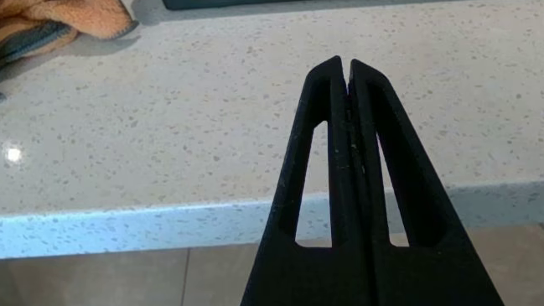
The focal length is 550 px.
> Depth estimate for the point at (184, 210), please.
304 millimeters
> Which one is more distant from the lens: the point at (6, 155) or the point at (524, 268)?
the point at (524, 268)
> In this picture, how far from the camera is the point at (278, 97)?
349 millimeters
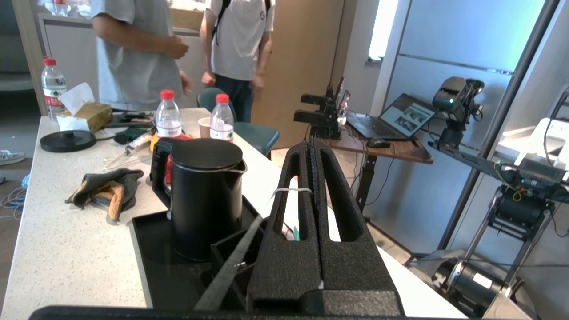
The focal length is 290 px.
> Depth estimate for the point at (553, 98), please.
1382 millimeters
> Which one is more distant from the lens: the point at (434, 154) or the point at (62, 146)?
the point at (434, 154)
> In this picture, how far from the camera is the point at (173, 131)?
768 millimeters
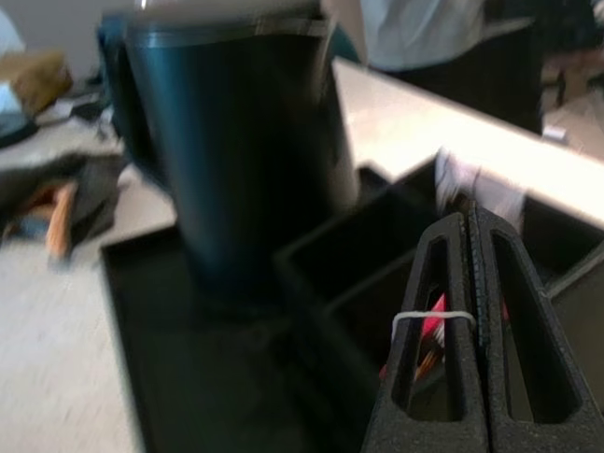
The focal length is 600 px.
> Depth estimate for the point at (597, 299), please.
227 millimeters
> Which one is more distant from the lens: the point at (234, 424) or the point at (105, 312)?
the point at (105, 312)
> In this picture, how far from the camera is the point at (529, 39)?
1098 millimeters
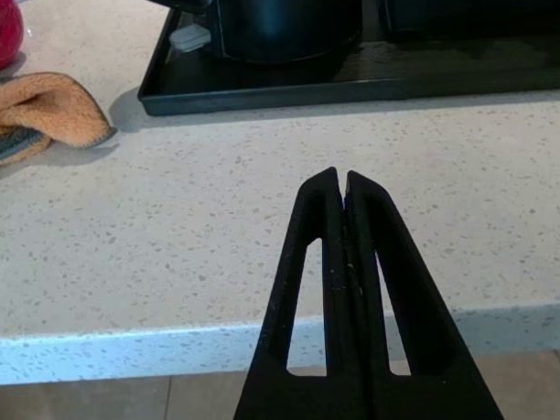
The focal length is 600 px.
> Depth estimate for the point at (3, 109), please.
402 millimeters
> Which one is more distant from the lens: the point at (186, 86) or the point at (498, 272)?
the point at (186, 86)
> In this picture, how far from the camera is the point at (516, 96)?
410 millimeters
